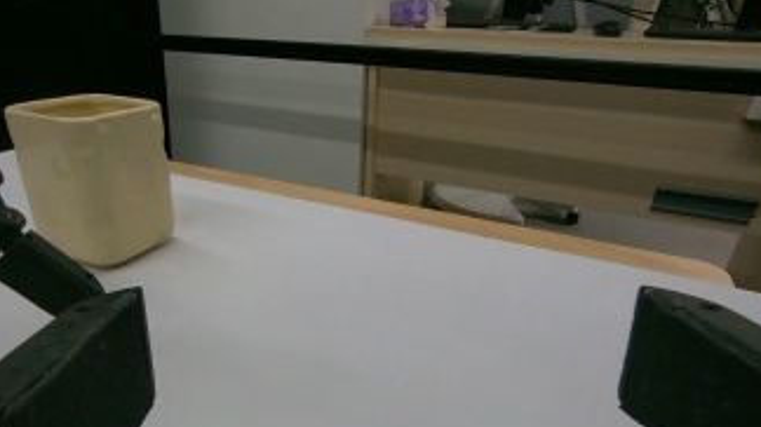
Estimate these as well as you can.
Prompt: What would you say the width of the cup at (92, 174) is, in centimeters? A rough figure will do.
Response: Probably around 10 centimeters.

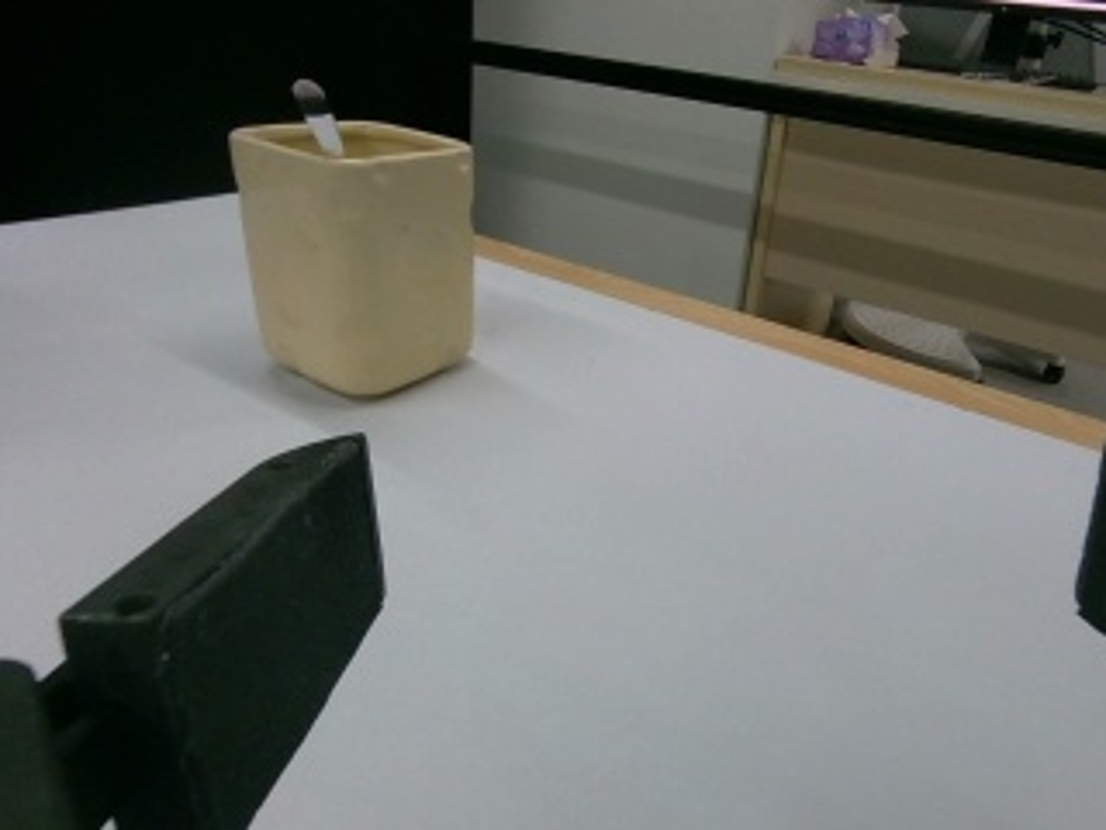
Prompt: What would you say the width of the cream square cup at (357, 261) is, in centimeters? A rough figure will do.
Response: Probably around 10 centimeters.

